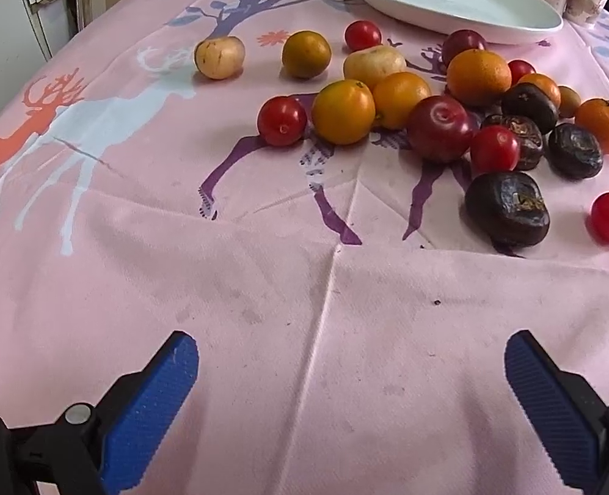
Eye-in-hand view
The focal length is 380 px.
1. Which one is closer to the lens, the pink cloth near column 295, row 318 or the fruits near column 436, row 116, in this image?
(A) the fruits
(B) the pink cloth
(B)
2. Guess how far point column 513, row 128 is from the lens.
(A) 19.4 centimeters
(B) 36.4 centimeters
(A)
3. how far is it the pink cloth near column 295, row 318 to the big dark fruit near column 507, row 209
(A) 6.8 centimeters
(B) 18.1 centimeters
(C) 11.1 centimeters
(D) 29.6 centimeters
(C)
4. The big dark fruit near column 507, row 209 is how far from the camera?
(A) 67.0 centimeters
(B) 16.0 centimeters
(C) 41.6 centimeters
(D) 25.8 centimeters
(B)
